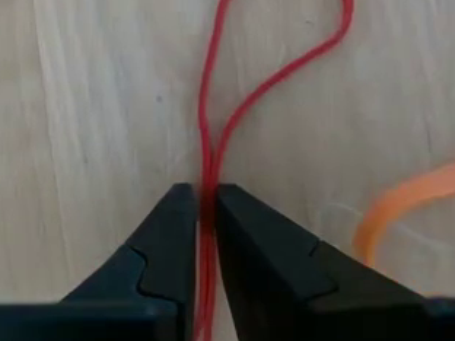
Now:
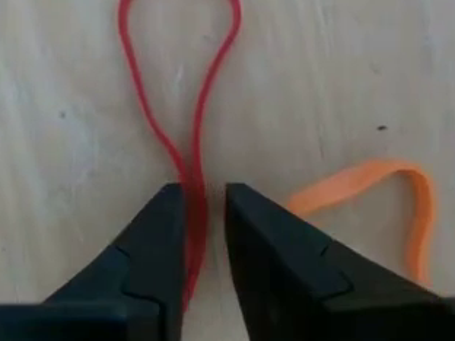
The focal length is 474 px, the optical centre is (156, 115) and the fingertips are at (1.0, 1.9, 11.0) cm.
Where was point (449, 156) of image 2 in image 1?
out of view
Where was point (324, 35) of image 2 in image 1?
[436, 23]
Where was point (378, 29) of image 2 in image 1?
out of view
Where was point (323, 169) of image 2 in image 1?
[429, 162]
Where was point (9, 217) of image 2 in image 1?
[103, 197]
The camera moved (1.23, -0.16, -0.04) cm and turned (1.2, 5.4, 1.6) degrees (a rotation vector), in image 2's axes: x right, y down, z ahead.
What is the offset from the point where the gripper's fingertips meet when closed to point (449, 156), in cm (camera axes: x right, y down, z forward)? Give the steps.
Same point in image 1: out of view, so can't triangulate
Depth by eye ≈ 11.0 cm
Right of the camera = (x - centre x) × depth / focal length = (449 - 156) × 11.0 / 474 = 6.8 cm
Down from the camera = (y - centre y) × depth / focal length = (156 - 115) × 11.0 / 474 = 1.0 cm
From the fingertips = (right, down, depth) - fingertips = (6.8, 1.0, 11.0) - (1.0, 1.9, 11.0) = (5.8, -0.9, 0.0) cm
Between the fingers? no
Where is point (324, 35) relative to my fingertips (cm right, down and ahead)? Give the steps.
Same point in image 1: (436, 23)
Lens distortion: small
Corrected for the turn = (436, 23) rotated by (-1.2, -5.4, -1.6) degrees = (375, 31)
Shift in x = 375 - 324 = 51 px
Pixels from centre = 375 - 156 = 219 px
Depth = (focal length × move right - pixels from centre × move ahead) / shift = (474 × 1.23 - 219 × (-0.04)) / 51 = (583.02 - (-8.76)) / 51 = 591.78 / 51 = 11.6 cm
Right of the camera = (x - centre x) × depth / focal length = (324 - 156) × 11.6 / 474 = 4.1 cm
Down from the camera = (y - centre y) × depth / focal length = (35 - 115) × 11.6 / 474 = -2.0 cm
From the fingertips = (right, down, depth) - fingertips = (4.1, -2.0, 11.6) - (1.0, 1.9, 11.0) = (3.1, -3.9, 0.6) cm
Between the fingers? no
